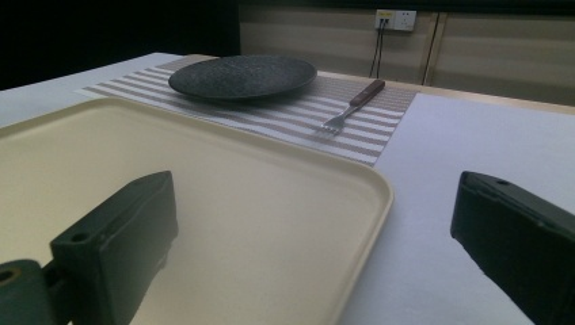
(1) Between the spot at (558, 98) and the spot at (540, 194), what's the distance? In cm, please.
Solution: 138.9 cm
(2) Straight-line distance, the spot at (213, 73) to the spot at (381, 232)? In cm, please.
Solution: 37.0 cm
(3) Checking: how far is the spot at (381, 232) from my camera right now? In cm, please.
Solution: 18.8 cm
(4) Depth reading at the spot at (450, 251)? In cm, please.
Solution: 17.3 cm
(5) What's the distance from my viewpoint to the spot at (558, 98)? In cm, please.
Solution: 120.7 cm
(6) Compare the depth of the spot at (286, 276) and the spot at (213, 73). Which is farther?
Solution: the spot at (213, 73)
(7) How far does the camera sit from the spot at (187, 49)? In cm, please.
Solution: 112.2 cm
